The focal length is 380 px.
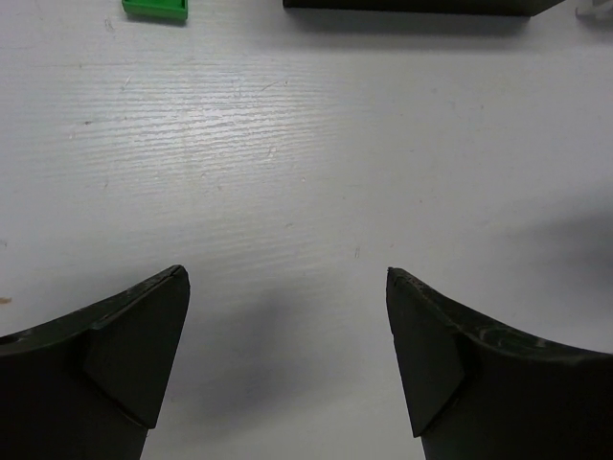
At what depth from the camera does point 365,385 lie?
259 mm

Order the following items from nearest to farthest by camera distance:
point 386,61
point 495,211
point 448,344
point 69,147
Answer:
point 448,344 < point 69,147 < point 386,61 < point 495,211

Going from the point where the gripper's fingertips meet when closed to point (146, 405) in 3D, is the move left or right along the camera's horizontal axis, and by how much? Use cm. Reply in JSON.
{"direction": "left", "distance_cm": 4.0}

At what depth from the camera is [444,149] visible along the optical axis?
0.261 metres

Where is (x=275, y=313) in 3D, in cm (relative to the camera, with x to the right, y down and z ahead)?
(-1.5, 5.0, 23.5)

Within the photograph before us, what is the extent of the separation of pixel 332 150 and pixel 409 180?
5.9cm

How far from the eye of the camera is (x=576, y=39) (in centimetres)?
28.7

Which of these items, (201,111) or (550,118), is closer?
(201,111)

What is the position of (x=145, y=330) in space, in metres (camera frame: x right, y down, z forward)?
(-0.045, 0.028, 0.109)

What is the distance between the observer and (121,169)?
0.666ft

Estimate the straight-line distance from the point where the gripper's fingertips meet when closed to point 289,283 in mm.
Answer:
88

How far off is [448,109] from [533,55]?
0.282ft

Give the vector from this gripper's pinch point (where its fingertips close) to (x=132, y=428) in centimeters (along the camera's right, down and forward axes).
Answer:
(-4.0, 3.7, -4.8)

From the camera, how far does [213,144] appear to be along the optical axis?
21.6 cm

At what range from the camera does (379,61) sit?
0.241 meters

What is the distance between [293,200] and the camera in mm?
232

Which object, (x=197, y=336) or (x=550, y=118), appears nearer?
(x=197, y=336)

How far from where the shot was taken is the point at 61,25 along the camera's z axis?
0.189 meters

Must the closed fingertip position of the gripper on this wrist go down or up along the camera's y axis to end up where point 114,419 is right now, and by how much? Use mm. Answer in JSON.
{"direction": "down", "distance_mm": 29}

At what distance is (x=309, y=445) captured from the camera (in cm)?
25.1

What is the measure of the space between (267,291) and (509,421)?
0.179m

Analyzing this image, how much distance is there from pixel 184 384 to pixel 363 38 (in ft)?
0.788

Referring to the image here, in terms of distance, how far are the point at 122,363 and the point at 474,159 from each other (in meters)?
0.259

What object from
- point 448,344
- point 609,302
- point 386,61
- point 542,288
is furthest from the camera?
point 609,302

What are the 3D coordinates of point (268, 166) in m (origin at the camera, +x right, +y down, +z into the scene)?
(-0.018, -0.040, 0.226)

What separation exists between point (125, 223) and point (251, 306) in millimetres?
86

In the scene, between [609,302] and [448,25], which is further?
[609,302]
